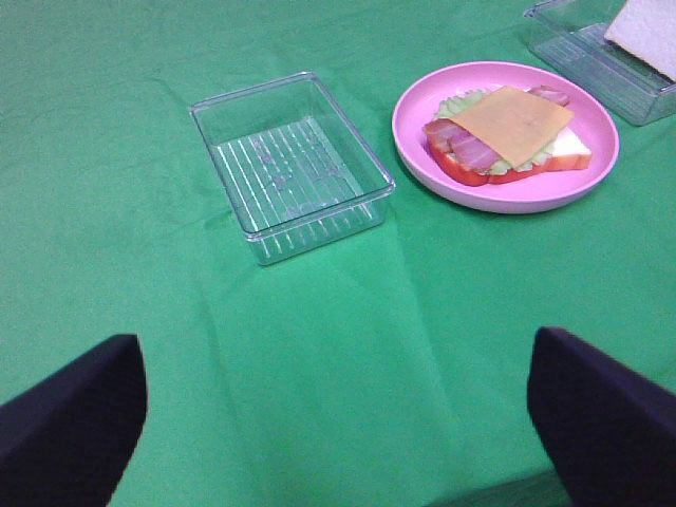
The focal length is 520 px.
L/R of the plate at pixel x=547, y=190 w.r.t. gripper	Right
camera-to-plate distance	47.9 centimeters
